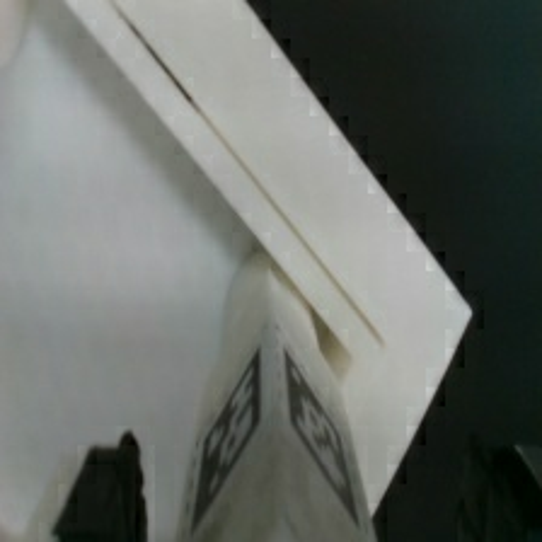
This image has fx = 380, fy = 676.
In the comparison between the point at (228, 32) and the point at (214, 218), the closer to the camera is the point at (228, 32).
The 3D distance between the point at (327, 373) and the point at (214, 218) comes to 5.2 cm.
The range from the camera to the point at (327, 373) is 11.4 cm.
The z-distance from the camera to the point at (8, 289) is 13.7 cm.
